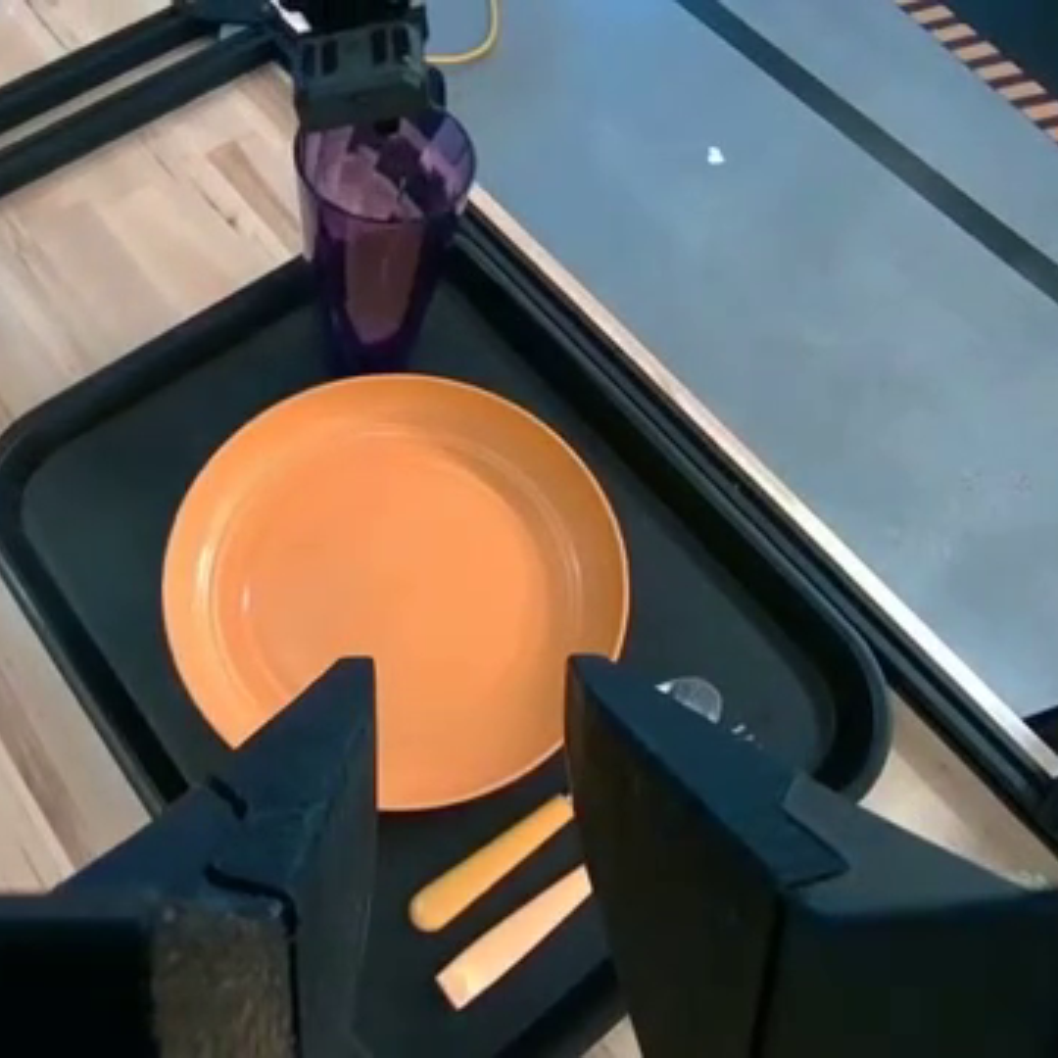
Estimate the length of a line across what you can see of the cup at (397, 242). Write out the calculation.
Real size ≈ 7.9 cm
Edge pixels: (307, 254), (450, 236)
Size in the image = √((450 - 307)² + (254 - 236)²) = 144 px
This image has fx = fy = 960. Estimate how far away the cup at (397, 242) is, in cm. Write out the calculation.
Depth = focal length · real size / size in the image = 960 · 7.9 / 144 = 52.7 cm
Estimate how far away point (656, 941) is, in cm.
8.0
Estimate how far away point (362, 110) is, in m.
0.400
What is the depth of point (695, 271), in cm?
177.0
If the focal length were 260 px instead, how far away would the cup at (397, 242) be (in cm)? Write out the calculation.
Depth = focal length · real size / size in the image = 260 · 7.9 / 144 = 14.3 cm
